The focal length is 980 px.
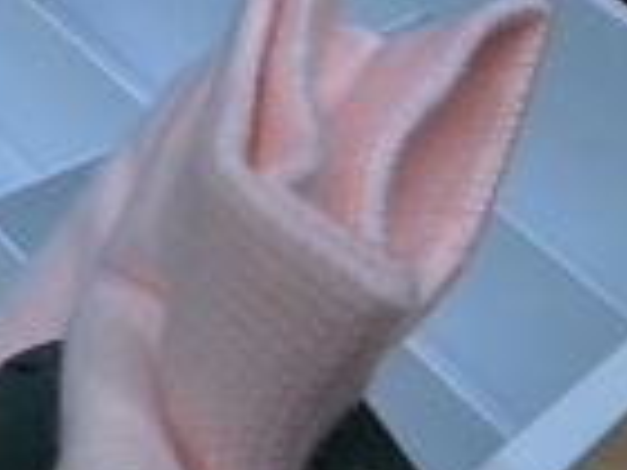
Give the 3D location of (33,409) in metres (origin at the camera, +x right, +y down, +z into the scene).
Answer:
(-0.026, 0.016, 0.086)

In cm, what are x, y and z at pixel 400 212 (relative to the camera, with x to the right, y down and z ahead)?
(0.7, -0.2, 8.5)

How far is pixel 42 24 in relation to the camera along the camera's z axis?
264 millimetres

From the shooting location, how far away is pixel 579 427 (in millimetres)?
181

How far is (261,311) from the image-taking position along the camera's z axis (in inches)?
2.92

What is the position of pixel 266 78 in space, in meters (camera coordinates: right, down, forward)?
(-0.004, -0.013, 0.083)

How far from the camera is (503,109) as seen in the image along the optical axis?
0.283ft

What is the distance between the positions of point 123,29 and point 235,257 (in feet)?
0.877

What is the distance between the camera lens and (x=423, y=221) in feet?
0.278

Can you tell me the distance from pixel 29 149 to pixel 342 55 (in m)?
0.218

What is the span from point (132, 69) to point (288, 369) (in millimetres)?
269

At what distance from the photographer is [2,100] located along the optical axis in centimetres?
28.8

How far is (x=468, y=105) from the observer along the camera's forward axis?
87mm

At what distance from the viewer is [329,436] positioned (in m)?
0.086

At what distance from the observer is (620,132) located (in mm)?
305
